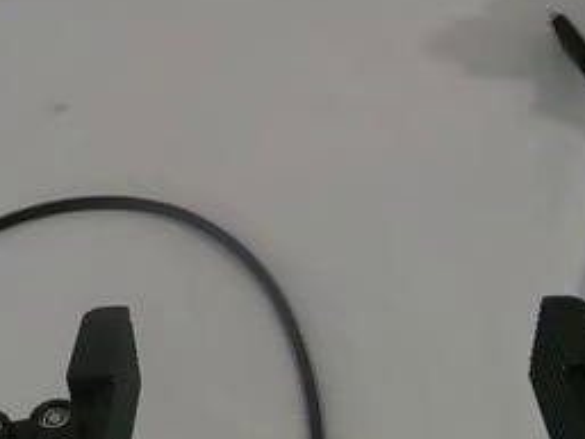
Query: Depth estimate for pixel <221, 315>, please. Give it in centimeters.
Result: Approximately 31.8 cm.
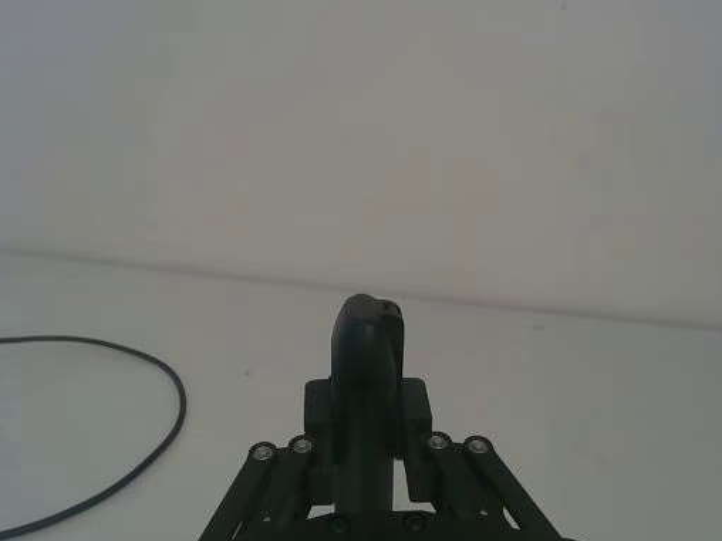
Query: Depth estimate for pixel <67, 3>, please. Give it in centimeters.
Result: Approximately 43.7 cm.
